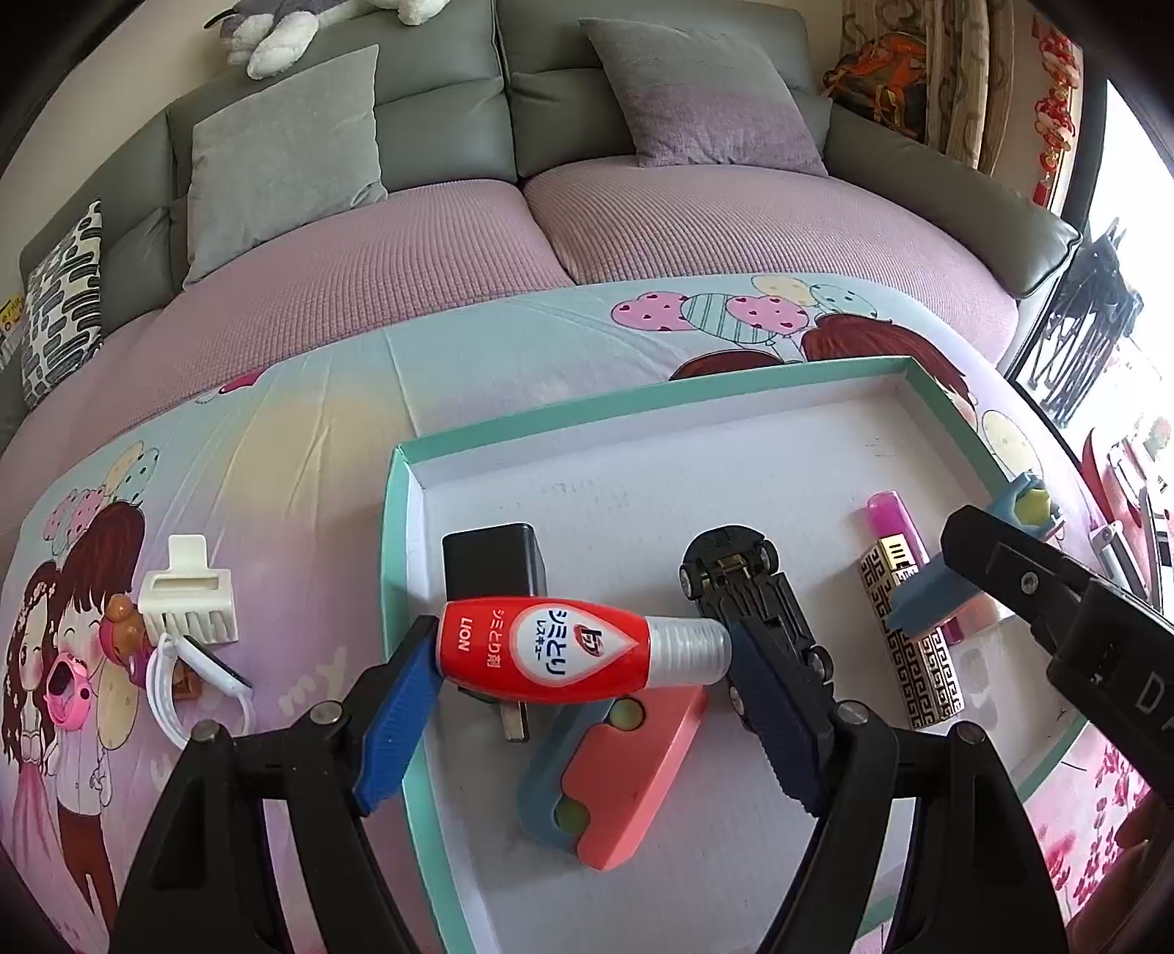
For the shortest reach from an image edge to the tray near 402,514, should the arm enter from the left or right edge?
left
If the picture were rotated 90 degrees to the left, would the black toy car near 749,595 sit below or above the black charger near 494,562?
above
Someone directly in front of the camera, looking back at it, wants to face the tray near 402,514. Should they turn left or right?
right
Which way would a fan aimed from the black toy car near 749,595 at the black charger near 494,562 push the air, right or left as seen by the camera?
left
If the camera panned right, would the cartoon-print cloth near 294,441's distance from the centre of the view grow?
yes
